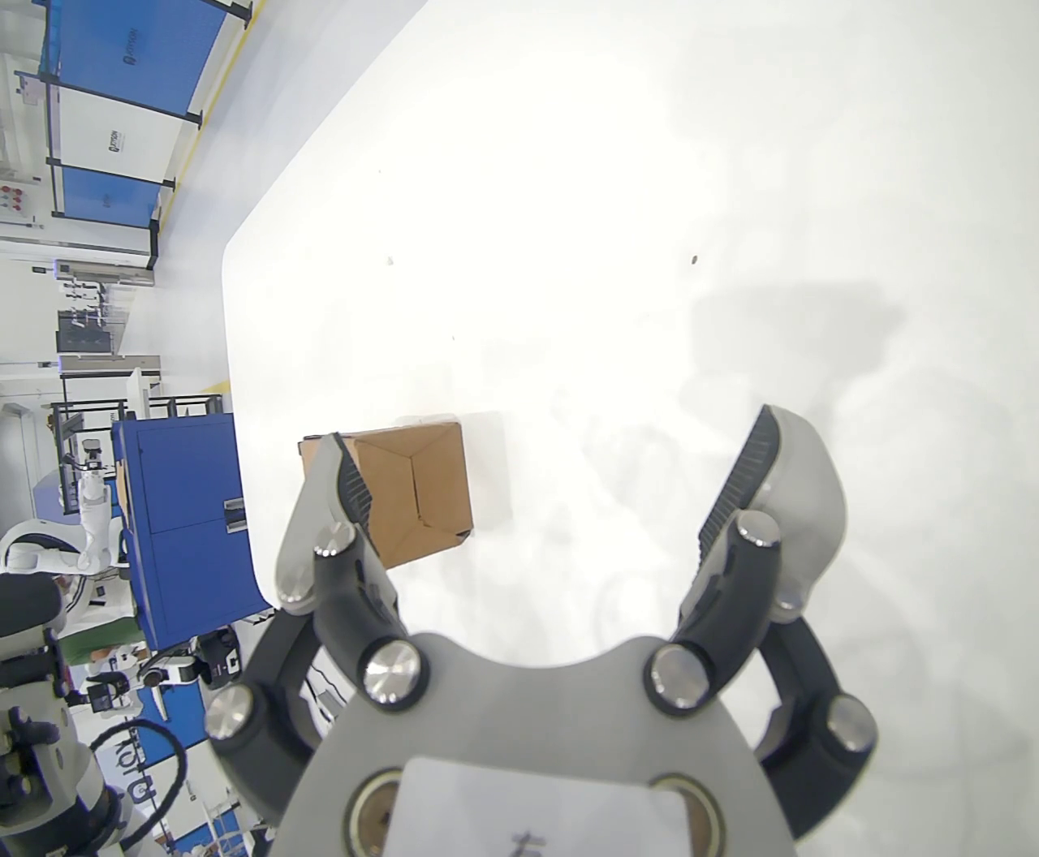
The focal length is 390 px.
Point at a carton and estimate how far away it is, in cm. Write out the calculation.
Position in the image: (422, 487)
Endpoints: (400, 427), (434, 552)
Apparent size = √((434 − 400)² + (552 − 427)²) = 130 px
Physical size ≈ 8.8 cm
Distance from the camera = focal length × physical size ÷ apparent size = 390 × 8.8 ÷ 130 = 26.4 cm
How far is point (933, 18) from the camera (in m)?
0.120
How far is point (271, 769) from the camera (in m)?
0.055
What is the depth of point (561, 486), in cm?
23.4
